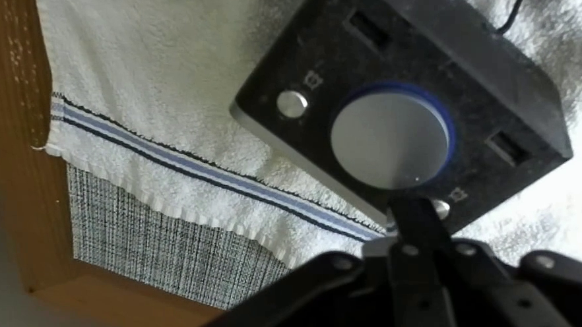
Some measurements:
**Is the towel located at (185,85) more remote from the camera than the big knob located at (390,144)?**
yes

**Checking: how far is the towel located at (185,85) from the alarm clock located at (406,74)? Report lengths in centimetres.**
13.5 cm

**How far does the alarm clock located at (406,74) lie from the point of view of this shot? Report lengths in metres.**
0.145 m

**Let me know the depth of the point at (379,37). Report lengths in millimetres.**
141 mm

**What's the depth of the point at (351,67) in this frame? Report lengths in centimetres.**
14.8 cm

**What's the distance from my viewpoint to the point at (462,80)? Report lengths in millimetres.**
142 mm

